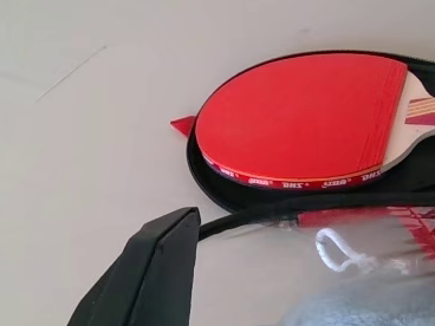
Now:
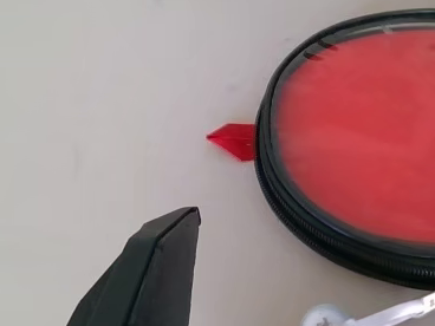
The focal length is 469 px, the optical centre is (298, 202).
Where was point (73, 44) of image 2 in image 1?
[222, 77]
